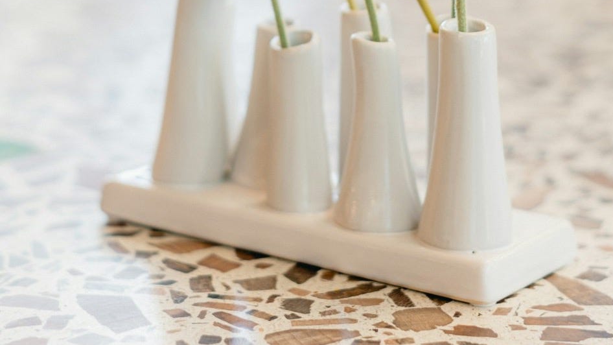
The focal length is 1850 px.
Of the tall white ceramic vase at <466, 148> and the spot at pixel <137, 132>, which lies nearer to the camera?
tall white ceramic vase at <466, 148>
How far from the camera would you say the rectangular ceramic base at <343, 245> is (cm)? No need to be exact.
95
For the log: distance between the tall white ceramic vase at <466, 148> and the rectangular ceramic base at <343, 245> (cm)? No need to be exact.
9
